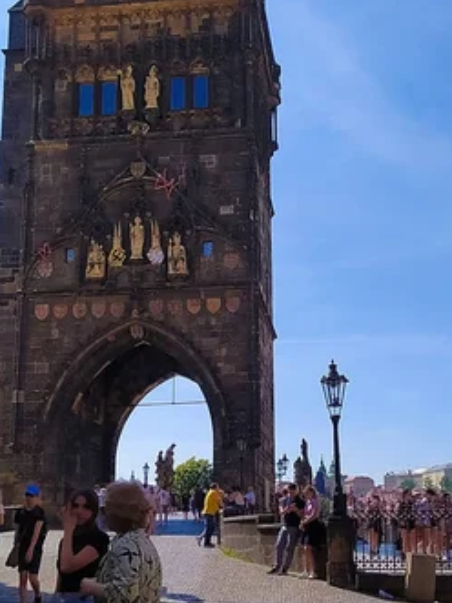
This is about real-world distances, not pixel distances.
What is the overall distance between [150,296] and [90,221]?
3.78 meters

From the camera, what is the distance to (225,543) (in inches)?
804

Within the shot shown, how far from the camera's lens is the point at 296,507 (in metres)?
15.5

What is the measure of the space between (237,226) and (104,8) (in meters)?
10.3

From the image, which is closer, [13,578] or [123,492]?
[123,492]

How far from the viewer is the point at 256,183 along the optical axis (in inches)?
1262

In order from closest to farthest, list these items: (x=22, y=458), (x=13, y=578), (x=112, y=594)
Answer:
(x=112, y=594) → (x=13, y=578) → (x=22, y=458)

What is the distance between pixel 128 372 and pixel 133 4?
14724 millimetres

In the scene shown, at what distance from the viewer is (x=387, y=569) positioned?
1421 centimetres

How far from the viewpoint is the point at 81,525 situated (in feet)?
15.1

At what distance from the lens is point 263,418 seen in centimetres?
3052

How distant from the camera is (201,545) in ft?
71.5

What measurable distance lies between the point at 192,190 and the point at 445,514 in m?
19.1

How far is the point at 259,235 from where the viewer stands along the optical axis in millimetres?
32255

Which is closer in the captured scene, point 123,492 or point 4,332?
point 123,492

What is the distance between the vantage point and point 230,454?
29.0m

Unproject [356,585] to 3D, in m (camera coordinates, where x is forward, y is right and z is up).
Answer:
(14.03, 2.17, -4.74)

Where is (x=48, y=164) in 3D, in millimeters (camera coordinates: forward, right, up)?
(32988, -6763, 5190)

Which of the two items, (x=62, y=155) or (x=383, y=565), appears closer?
(x=383, y=565)

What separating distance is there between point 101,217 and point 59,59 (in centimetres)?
684

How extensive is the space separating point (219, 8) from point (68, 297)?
12602mm

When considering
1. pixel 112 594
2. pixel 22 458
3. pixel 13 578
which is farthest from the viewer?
pixel 22 458

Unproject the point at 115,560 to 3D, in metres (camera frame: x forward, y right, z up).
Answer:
(3.73, -0.49, -1.14)
